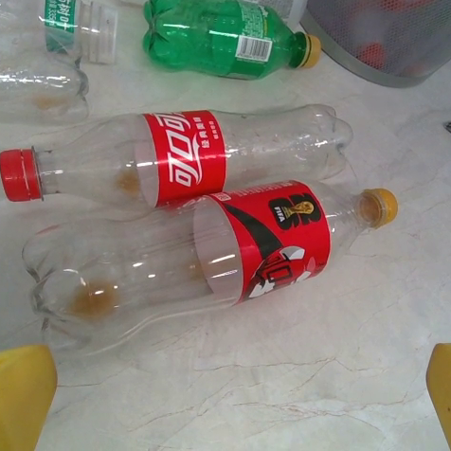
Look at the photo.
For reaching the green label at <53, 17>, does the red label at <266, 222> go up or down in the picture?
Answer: up
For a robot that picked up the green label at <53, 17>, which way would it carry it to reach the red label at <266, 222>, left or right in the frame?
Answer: right
